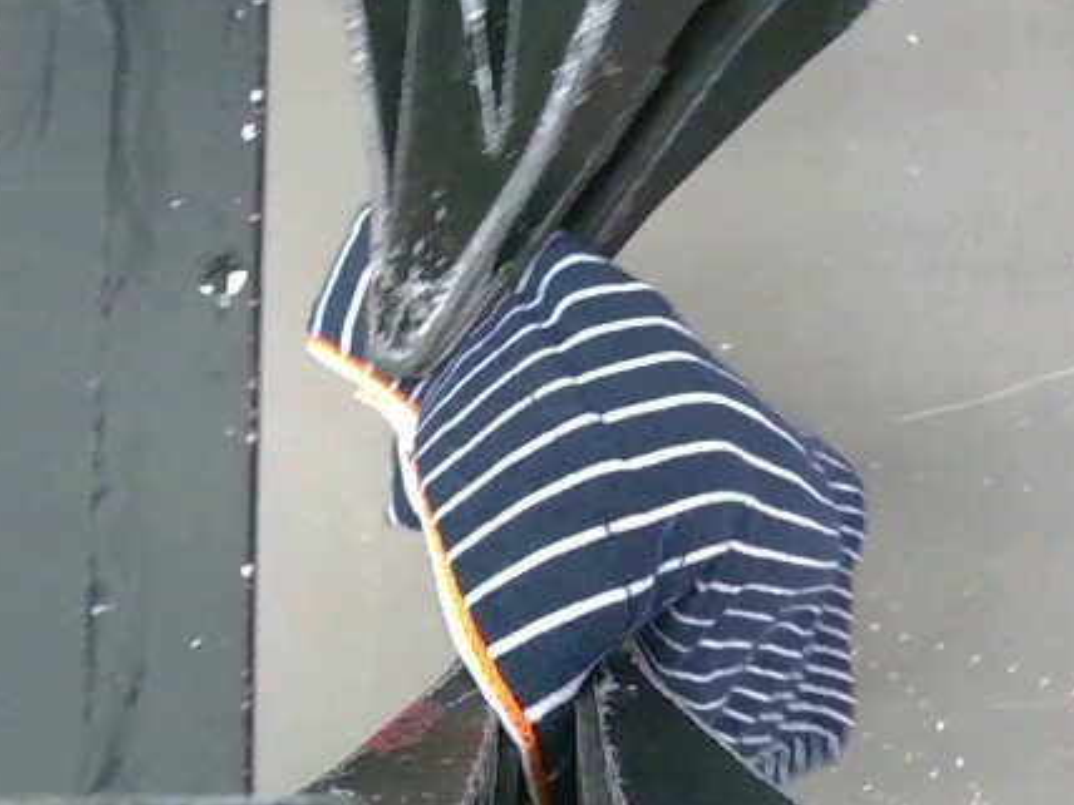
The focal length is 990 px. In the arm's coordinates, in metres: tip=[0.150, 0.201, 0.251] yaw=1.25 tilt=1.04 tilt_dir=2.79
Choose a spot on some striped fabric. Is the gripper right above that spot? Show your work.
Striped fabric: at (600, 485)
Spot straight below the gripper: (557, 613)
Gap right in the picture ≈ 0.002 m
Gap up in the picture ≈ 0.013 m
Picture right, in the arm's axes = (cos(yaw), sin(yaw)) = (cos(1.25), sin(1.25)) = (0.315, 0.949)
Picture up, in the arm's axes = (-sin(yaw), cos(yaw)) = (-0.949, 0.315)
Move = gap right × picture right + gap up × picture up = 0.002 × (0.315, 0.949) + 0.013 × (-0.949, 0.315) = (-0.012, 0.006) m
Target = tip + move = (0.150, 0.201) + (-0.012, 0.006) = (0.138, 0.207) m
Length of the move = √((-0.012)² + 0.006²) = 0.013 m
Lined up (within 0.02 m)? 0.013 < 0.02, so yes
